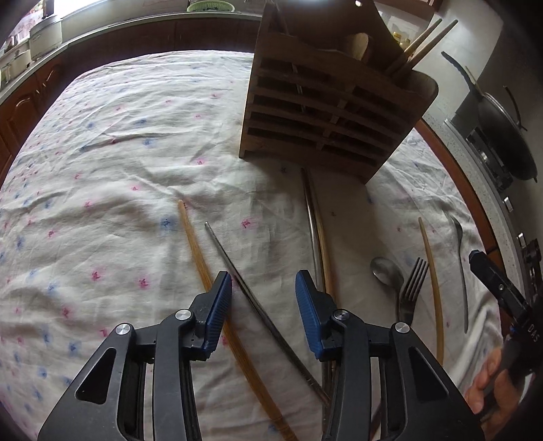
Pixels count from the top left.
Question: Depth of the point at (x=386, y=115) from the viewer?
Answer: Close to 13.2 centimetres.

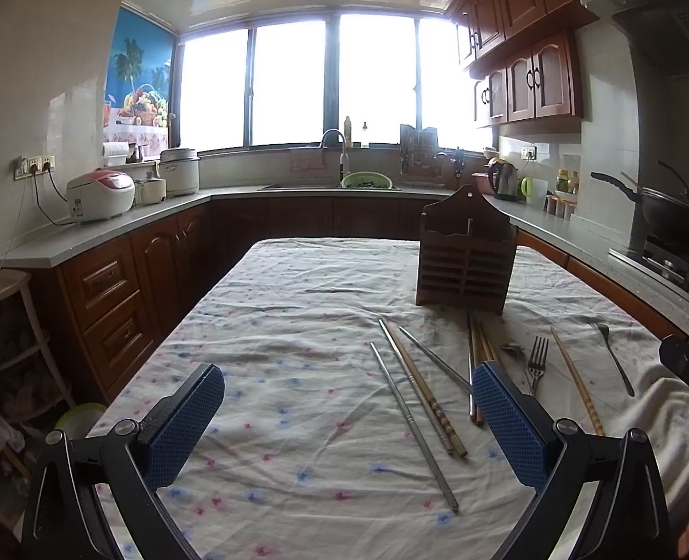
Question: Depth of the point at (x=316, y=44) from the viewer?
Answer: Close to 183.1 centimetres.

